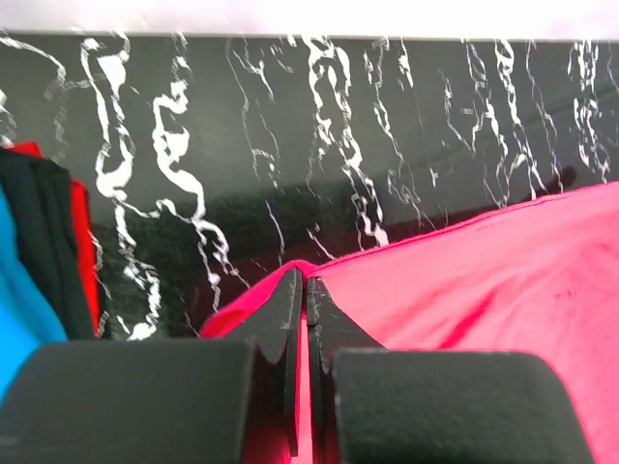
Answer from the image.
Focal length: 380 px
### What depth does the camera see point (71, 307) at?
About 20.1 centimetres.

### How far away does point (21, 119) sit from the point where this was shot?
About 22.7 centimetres.

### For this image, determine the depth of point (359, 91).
About 32.1 centimetres.

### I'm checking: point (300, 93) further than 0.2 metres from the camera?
Yes.

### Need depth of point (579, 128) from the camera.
About 43.3 centimetres.

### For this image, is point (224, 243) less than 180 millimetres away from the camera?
No.

